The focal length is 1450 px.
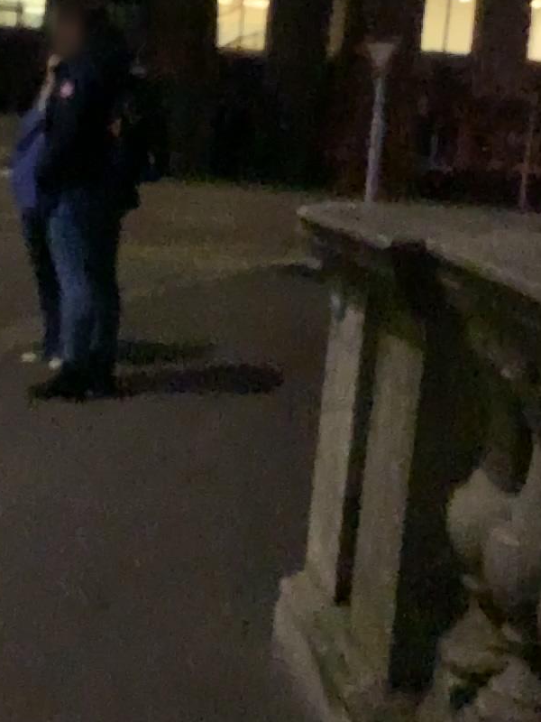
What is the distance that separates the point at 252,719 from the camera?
3.09 meters

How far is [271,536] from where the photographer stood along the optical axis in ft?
14.5

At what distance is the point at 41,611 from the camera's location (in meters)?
3.62

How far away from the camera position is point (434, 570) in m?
2.69

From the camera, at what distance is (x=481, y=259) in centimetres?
229

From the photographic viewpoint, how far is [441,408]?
8.63 ft

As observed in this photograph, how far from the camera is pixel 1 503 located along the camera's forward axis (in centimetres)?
460
